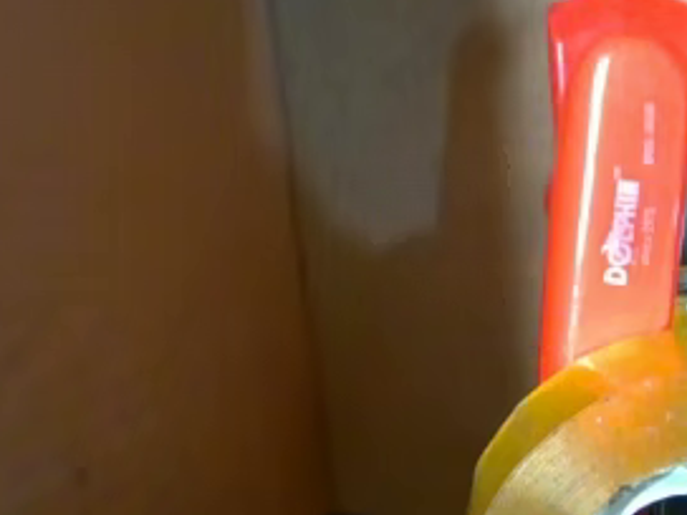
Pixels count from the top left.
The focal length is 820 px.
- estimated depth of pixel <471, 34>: 5.0in.
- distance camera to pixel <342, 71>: 5.3in.
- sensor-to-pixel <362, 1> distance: 5.2in.
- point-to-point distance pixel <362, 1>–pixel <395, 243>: 1.5in.
